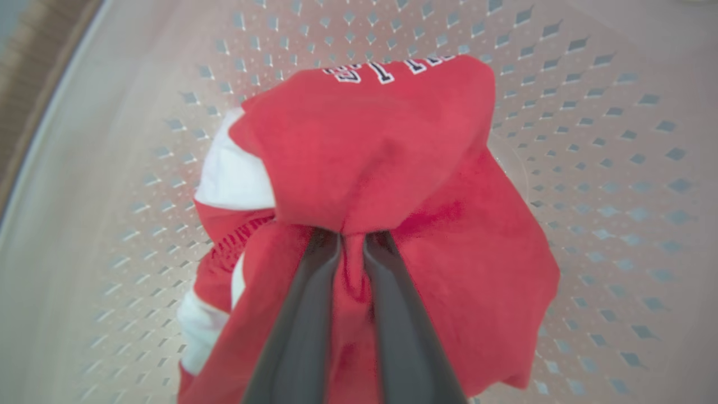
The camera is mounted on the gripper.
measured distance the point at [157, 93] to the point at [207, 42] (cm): 3.2
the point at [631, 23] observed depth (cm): 9.2
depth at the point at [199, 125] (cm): 14.0
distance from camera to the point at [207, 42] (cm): 11.9
